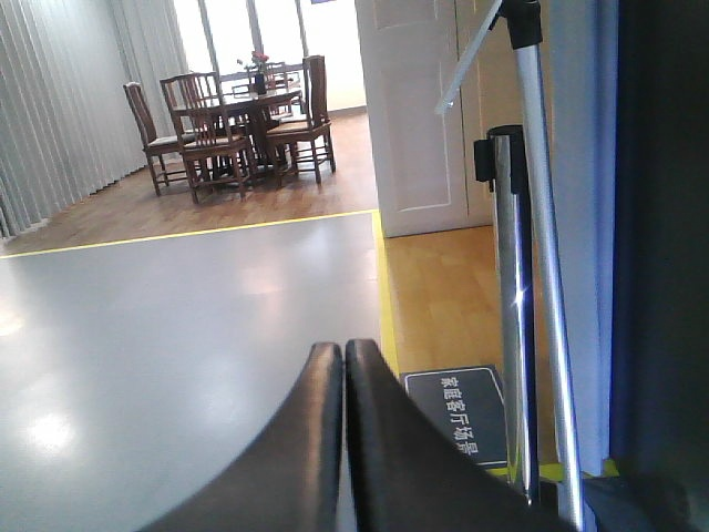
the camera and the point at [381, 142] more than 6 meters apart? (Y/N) N
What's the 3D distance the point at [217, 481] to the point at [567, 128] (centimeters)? 114.5 centimeters
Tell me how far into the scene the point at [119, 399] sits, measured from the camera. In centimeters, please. 171.6 centimeters
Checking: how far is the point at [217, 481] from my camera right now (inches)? 2.7 inches
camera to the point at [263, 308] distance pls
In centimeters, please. 226.9 centimeters
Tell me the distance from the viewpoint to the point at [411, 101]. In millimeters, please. 2792 millimeters
